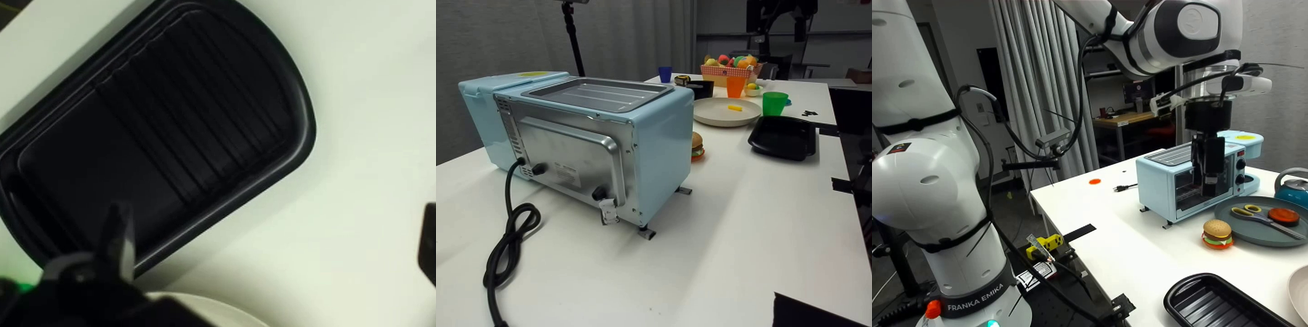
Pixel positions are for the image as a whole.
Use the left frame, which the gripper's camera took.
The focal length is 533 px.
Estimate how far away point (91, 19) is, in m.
0.41
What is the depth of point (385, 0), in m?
0.36
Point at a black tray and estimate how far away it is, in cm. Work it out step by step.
Position in the image: (153, 122)
Opposite edges: (22, 249), (278, 40)
Span in pixels = √((278 − 22)² + (249 − 40)²) = 330 px
True span ≈ 25.4 cm
Depth = focal length × true span / span in pixels = 533 × 25.4 / 330 = 41.0 cm
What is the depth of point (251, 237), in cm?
42.2
